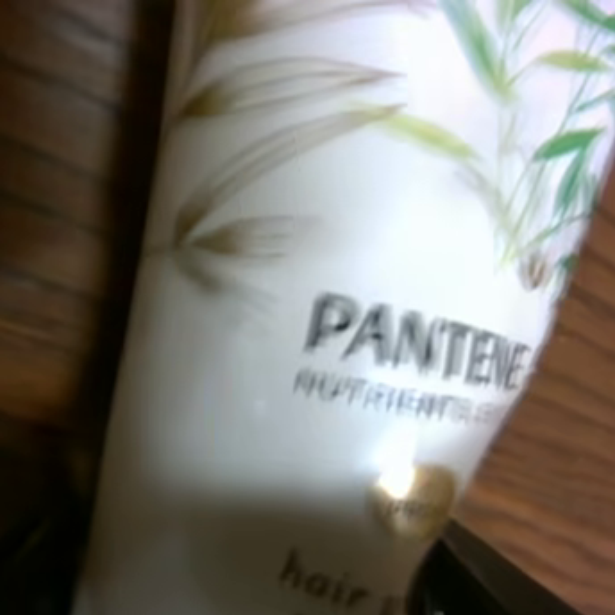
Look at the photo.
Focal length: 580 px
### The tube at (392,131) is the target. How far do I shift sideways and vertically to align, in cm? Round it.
2cm right, 6cm up.

